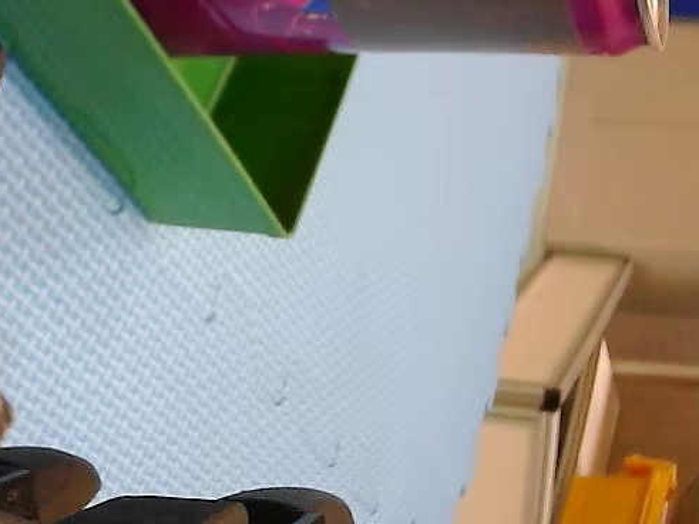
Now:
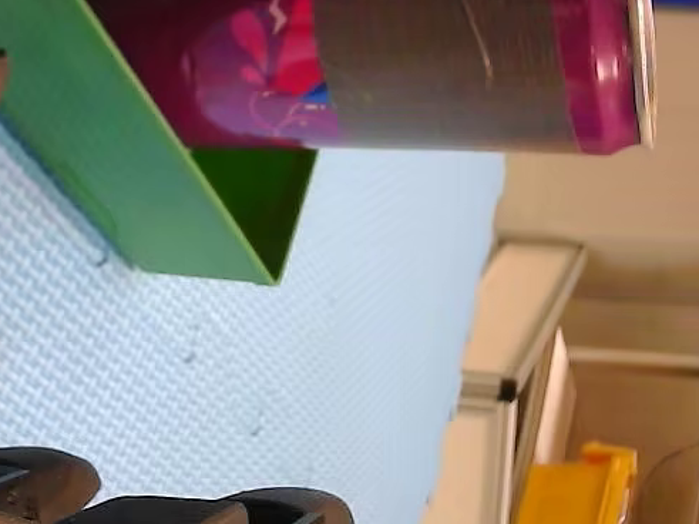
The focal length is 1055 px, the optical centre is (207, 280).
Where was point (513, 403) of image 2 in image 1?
[556, 413]
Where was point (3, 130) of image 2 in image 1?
[16, 69]
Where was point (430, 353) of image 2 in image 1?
[465, 341]
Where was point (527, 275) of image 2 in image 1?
[573, 287]
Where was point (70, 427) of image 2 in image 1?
[80, 377]
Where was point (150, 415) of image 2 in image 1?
[166, 372]
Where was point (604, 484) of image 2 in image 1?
[644, 497]
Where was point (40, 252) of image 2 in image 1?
[52, 194]
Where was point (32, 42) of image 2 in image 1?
out of view
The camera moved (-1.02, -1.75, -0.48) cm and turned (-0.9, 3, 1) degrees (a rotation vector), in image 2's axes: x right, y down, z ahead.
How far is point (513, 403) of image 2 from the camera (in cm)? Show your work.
Match in image 1: (556, 413)
Lens distortion: too large to triangulate
Depth ≈ 128.4 cm
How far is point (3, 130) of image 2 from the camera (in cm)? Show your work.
Match in image 1: (16, 69)
Lens distortion: too large to triangulate
Depth ≈ 23.8 cm
